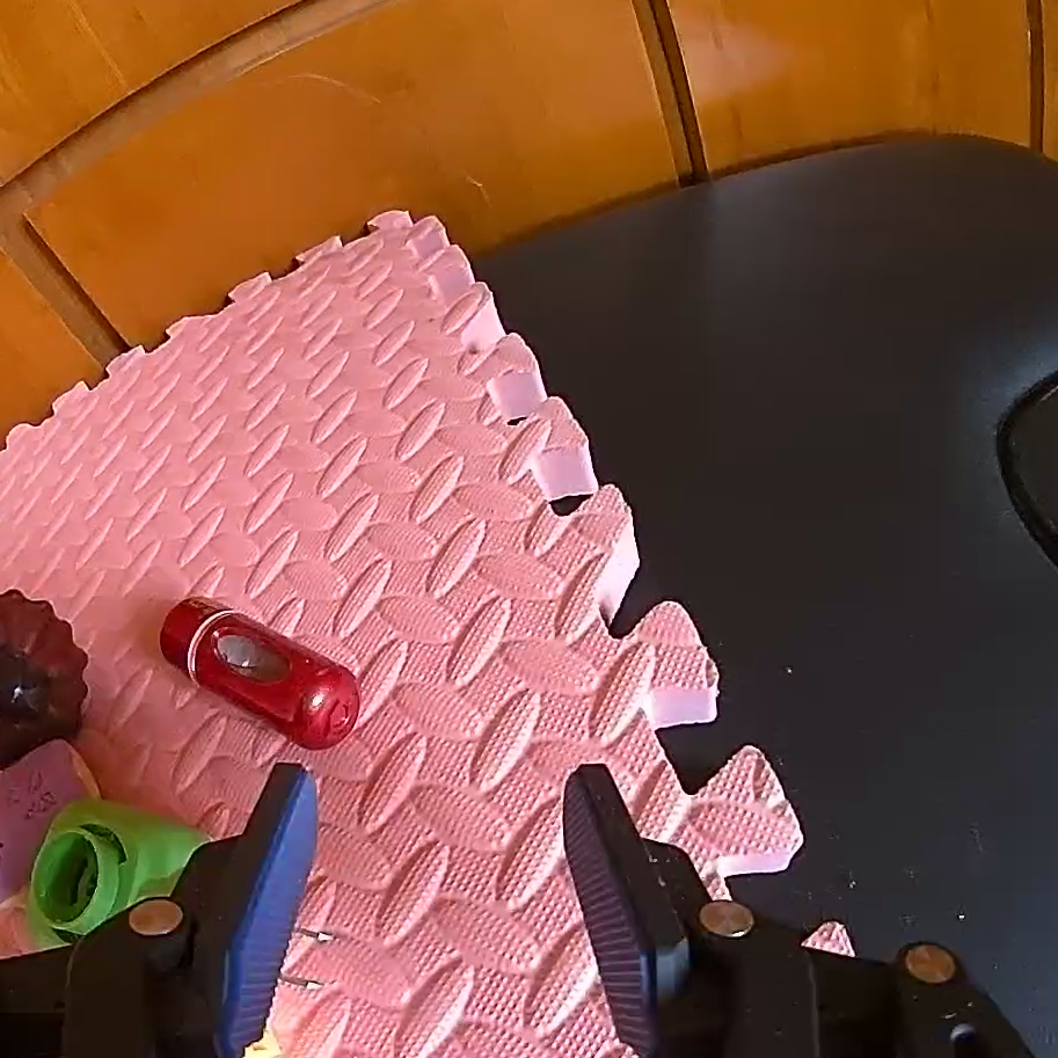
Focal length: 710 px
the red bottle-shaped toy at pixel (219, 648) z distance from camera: 19.7 centimetres
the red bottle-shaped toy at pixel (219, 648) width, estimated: 2.3 centimetres
